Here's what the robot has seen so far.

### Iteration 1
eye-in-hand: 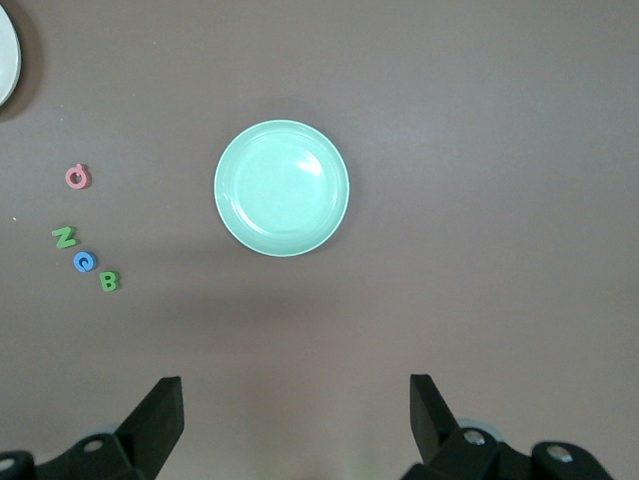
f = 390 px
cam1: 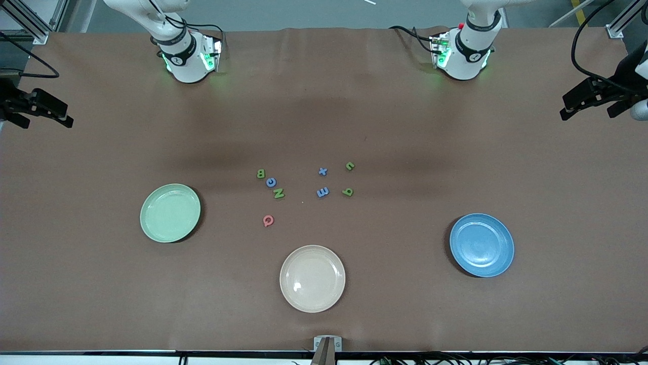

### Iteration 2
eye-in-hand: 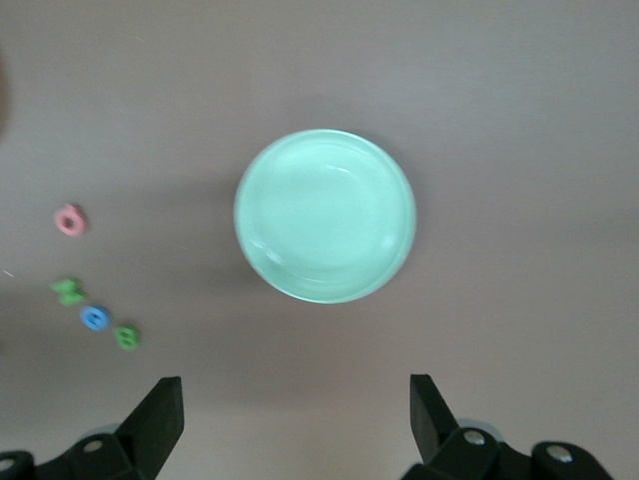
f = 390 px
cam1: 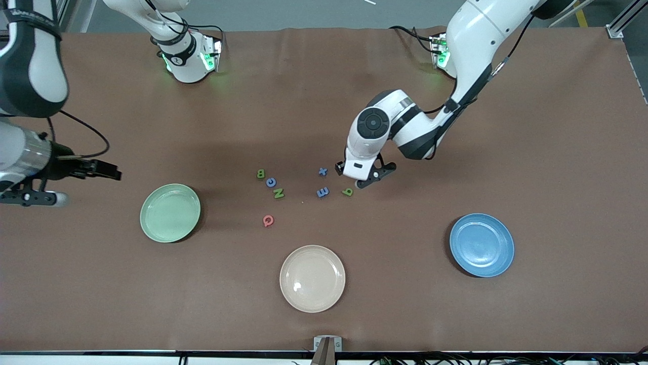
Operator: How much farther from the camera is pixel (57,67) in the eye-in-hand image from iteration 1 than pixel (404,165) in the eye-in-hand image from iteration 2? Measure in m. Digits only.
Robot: 0.136
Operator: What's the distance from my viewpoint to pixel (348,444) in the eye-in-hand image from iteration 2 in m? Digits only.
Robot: 0.540
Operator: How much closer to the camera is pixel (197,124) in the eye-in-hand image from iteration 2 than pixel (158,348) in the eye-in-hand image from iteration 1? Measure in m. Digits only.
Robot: 0.191
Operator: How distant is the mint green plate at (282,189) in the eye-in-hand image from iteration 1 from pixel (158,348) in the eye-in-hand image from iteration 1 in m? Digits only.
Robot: 0.334
